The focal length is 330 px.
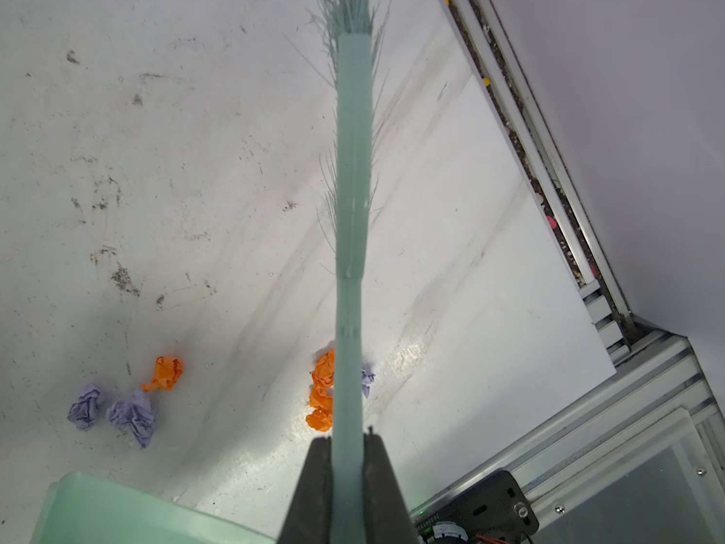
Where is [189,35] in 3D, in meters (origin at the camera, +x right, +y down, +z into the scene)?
(-0.141, -0.180, 0.254)

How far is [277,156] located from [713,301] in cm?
39.5

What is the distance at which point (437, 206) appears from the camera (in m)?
0.297

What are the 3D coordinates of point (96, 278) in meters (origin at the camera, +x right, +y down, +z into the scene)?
(-0.229, 0.005, 0.267)

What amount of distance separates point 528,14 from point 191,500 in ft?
1.699

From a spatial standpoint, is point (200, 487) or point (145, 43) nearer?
point (145, 43)

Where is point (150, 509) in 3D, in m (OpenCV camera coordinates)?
(-0.122, 0.128, 0.182)

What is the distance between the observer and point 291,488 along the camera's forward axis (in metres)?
0.313

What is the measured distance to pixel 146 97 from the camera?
255 mm

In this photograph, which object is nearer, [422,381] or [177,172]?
[177,172]

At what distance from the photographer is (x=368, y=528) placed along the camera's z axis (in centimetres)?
6.7

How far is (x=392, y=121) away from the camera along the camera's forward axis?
28.3cm

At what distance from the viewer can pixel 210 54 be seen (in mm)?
258

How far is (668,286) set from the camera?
1.087 ft

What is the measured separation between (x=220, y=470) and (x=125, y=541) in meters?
0.126

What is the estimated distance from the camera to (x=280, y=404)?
0.302 m

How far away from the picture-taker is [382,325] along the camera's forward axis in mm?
305

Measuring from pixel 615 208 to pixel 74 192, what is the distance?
0.490 metres

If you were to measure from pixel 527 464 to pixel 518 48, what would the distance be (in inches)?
14.93

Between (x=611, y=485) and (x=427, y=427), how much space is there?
208 mm

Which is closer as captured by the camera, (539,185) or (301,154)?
(301,154)
